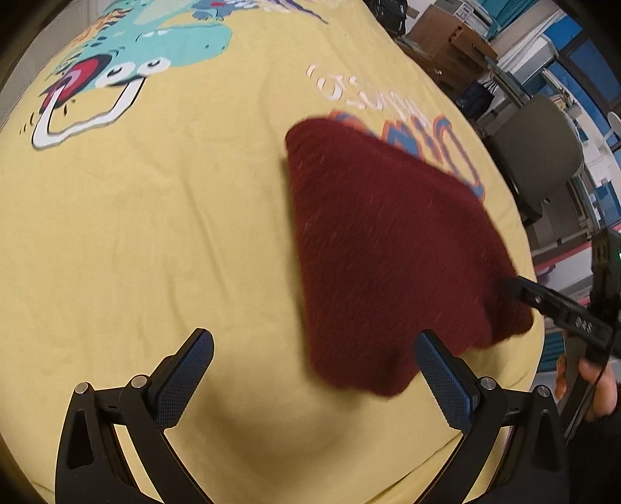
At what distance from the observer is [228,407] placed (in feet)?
0.539

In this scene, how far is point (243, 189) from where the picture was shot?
22.4cm

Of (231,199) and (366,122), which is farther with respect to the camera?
(366,122)

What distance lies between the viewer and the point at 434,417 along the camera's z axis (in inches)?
8.78

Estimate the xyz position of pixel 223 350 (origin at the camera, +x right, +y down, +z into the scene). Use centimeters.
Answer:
(-7.3, 7.3, 17.8)

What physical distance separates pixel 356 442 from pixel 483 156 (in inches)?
26.57

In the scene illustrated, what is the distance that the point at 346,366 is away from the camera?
16.3 centimetres

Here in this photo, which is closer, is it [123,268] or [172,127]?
[123,268]

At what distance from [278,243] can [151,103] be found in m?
0.279

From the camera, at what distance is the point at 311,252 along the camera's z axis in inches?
7.41

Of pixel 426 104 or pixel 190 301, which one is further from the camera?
pixel 426 104

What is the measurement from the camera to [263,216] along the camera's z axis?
0.729 ft

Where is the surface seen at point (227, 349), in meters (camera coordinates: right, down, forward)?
(-0.070, 0.073, 0.179)

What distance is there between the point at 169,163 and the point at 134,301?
14.6 cm

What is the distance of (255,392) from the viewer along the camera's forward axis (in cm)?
17.5

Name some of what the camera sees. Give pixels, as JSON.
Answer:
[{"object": "grey chair", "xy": [539, 154]}]

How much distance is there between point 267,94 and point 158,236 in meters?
0.248

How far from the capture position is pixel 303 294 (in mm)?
194
